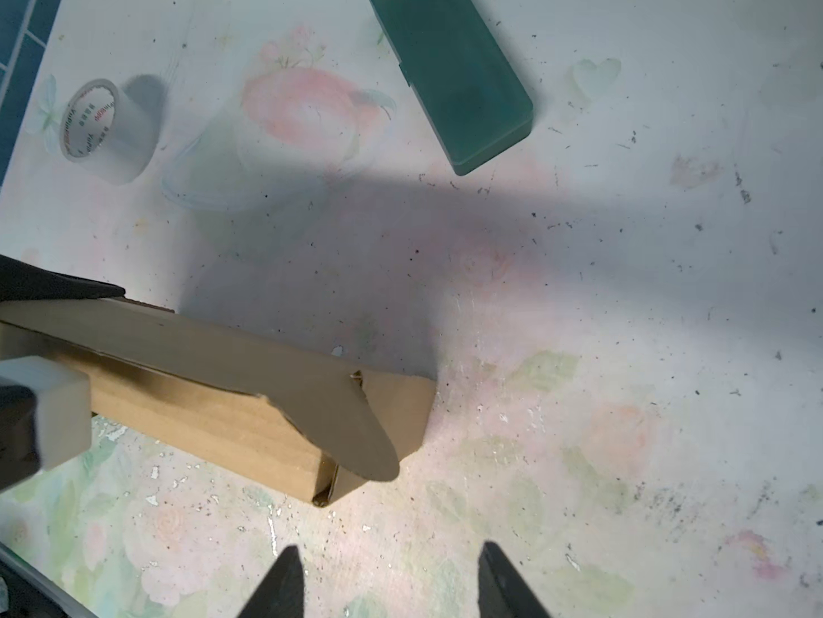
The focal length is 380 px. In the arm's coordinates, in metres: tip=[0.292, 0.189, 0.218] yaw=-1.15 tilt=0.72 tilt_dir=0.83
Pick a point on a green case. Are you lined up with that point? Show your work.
Green case: pixel (460, 75)
Where the gripper would land if lowered vertically: (470, 469)
Gap right in the image ≈ 0.009 m (measured in the arm's xy plane; from this camera angle, the point appears left of the landing spot)
Gap up in the image ≈ 0.292 m
Image right, in the arm's axes = (cos(yaw), sin(yaw)) = (cos(-1.15), sin(-1.15)) = (0.408, -0.913)
Image up, in the arm's axes = (-sin(yaw), cos(yaw)) = (0.913, 0.408)
Move = gap right × image right + gap up × image up = 0.009 × (0.408, -0.913) + 0.292 × (0.913, 0.408) = (0.270, 0.111) m
Goal = tip + move = (0.292, 0.189) + (0.270, 0.111) = (0.562, 0.300) m
Distance to move = √(0.270² + 0.111²) = 0.292 m
Lined up (within 0.02 m)? 0.292 ≥ 0.02, so no
